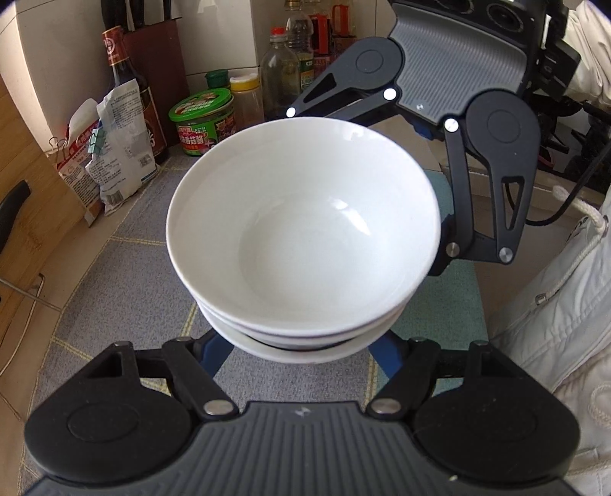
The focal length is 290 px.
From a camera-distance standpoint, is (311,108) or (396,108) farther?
(311,108)

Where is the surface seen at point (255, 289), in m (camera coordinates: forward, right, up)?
(0.126, -0.021, -0.015)

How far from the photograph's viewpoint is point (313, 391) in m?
0.189

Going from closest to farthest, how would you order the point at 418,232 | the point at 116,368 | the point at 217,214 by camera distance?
1. the point at 116,368
2. the point at 418,232
3. the point at 217,214

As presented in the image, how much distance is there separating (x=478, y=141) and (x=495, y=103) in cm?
2.4

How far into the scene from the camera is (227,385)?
0.633ft

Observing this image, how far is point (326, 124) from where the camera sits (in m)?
0.130

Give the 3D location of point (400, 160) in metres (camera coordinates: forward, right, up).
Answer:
(0.116, 0.043, 0.043)

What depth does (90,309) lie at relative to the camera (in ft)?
0.773

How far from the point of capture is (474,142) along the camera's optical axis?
0.359 feet

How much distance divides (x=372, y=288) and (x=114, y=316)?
0.246 metres

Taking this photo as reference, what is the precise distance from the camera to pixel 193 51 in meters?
0.392

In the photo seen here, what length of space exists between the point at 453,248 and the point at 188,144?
1.327 ft

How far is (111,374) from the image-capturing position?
73 millimetres

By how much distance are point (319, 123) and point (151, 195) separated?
30.7cm

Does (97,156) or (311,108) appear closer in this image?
(311,108)

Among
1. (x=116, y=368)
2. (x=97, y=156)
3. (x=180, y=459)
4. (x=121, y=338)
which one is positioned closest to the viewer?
(x=180, y=459)

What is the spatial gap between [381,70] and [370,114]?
0.029 meters

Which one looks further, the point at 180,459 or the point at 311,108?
the point at 311,108

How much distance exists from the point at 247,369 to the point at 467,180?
19.1 centimetres

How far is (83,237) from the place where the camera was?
0.309 m

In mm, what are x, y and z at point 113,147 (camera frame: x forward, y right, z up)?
(302, -254, 148)

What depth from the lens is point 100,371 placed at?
69 millimetres
